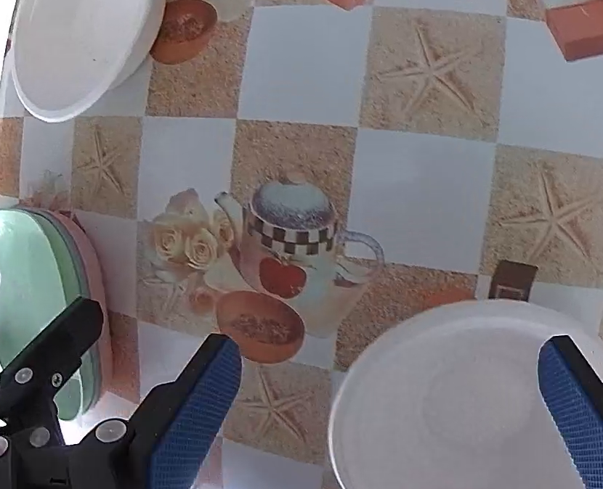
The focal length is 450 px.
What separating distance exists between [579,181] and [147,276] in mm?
239

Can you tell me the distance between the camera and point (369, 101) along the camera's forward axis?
0.19 metres

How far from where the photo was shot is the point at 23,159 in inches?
11.62

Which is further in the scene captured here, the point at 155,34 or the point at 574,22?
the point at 155,34

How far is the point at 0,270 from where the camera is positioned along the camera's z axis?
31.0 centimetres

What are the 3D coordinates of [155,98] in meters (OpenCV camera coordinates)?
(-0.087, -0.081, 0.240)

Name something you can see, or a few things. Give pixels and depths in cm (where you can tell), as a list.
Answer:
- white round plate (464, 421)
- checkered tablecloth (457, 30): 17.3 cm

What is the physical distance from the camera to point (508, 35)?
6.48 inches

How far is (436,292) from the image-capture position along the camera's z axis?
0.20 metres

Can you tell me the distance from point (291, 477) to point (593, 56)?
0.28 metres

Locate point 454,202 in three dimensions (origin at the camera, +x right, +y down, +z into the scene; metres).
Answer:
(0.066, -0.018, 0.188)

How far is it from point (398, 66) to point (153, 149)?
0.469 ft

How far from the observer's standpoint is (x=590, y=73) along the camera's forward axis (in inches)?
6.05

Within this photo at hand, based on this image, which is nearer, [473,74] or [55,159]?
[473,74]

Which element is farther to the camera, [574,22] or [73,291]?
[73,291]

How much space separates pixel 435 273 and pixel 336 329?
0.06 meters

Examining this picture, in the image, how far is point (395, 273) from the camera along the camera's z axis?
20.6 cm

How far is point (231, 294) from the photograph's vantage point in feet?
0.79
